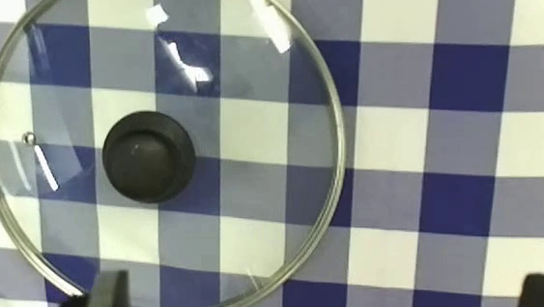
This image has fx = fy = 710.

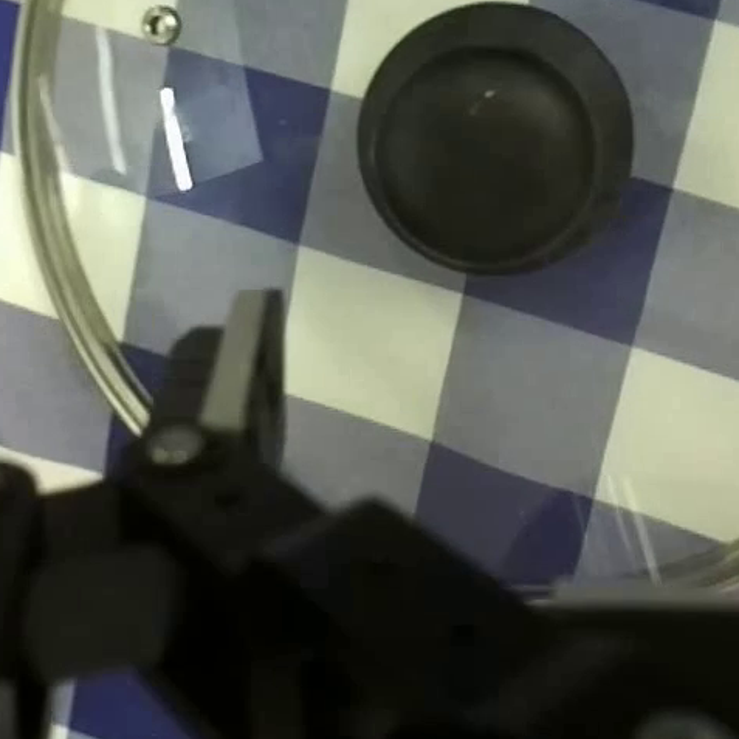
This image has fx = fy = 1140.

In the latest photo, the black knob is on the right.
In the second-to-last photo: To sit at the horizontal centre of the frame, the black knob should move right.
